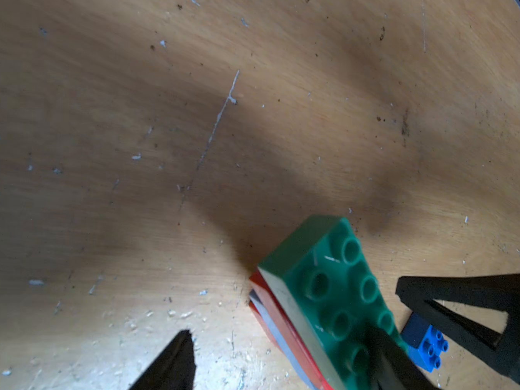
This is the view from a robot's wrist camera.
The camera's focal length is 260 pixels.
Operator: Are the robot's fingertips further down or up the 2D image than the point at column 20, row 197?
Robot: Down.
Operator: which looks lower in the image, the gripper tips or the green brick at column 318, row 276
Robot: The gripper tips.
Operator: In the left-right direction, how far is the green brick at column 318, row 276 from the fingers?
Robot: Right by 1.5 centimeters.
